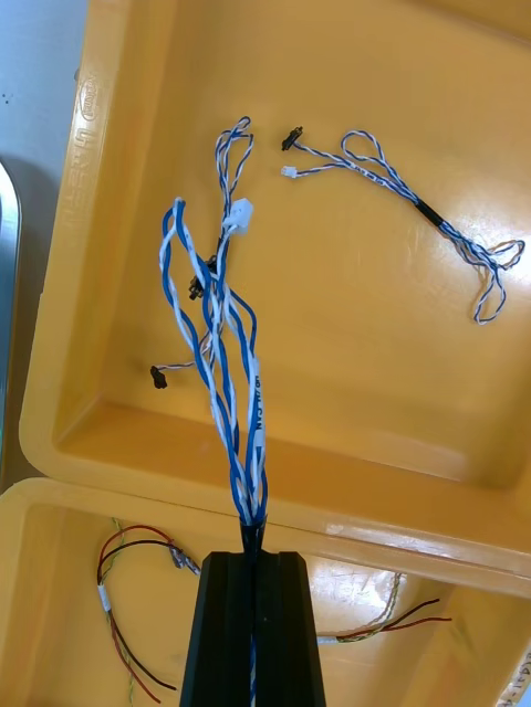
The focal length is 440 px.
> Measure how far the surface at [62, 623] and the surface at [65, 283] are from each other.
10.7 in
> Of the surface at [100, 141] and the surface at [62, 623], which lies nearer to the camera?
the surface at [100, 141]
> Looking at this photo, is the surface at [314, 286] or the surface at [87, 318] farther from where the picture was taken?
the surface at [314, 286]
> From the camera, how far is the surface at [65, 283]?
7.8 in
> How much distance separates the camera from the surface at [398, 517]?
9.8 in
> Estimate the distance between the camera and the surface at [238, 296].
10.4 in
